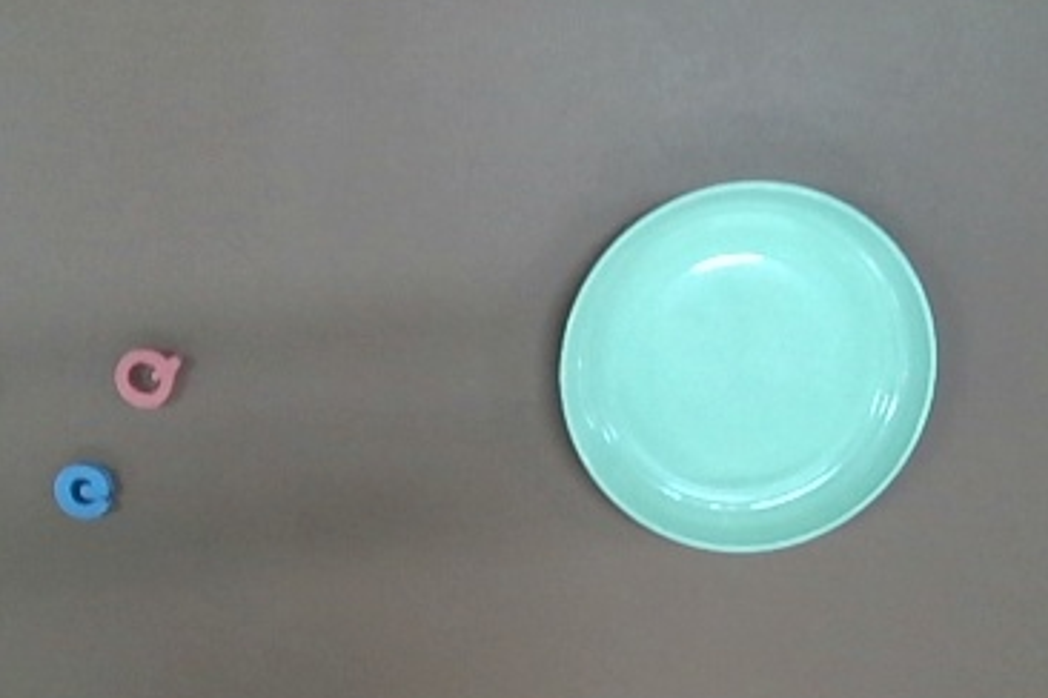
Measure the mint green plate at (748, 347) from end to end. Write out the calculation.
Actual size ~ 19.7 cm
Edge pixels: (562, 367), (934, 367)
Size in pixels = 934 - 562 = 372 px
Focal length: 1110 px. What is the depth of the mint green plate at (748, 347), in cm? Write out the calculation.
Distance = focal length * actual size / size in pixels = 1110 * 19.7 / 372 = 58.8 cm
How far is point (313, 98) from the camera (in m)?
0.58
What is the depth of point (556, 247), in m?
0.60
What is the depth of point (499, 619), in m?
0.64
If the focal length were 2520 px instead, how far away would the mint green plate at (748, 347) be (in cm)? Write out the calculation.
Distance = focal length * actual size / size in pixels = 2520 * 19.7 / 372 = 133.5 cm
